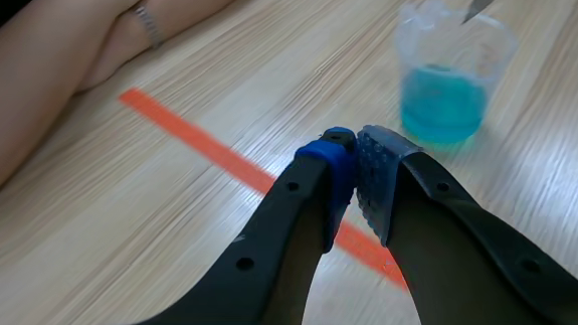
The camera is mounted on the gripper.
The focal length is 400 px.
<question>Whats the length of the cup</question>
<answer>117 mm</answer>
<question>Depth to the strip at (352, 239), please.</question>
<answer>295 mm</answer>
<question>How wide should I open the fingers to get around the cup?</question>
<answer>80 mm</answer>
